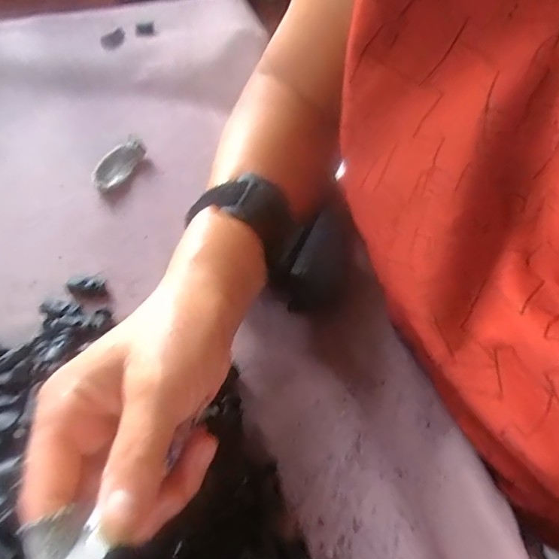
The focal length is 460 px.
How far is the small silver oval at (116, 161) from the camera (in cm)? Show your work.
Edge pixels: (142, 141), (96, 188)
Physical span ≈ 5.5 cm
Apparent span = √((142 - 96)² + (188 - 141)²) = 66 px
Depth = focal length · physical span / apparent span = 460 · 5.5 / 66 = 38.3 cm
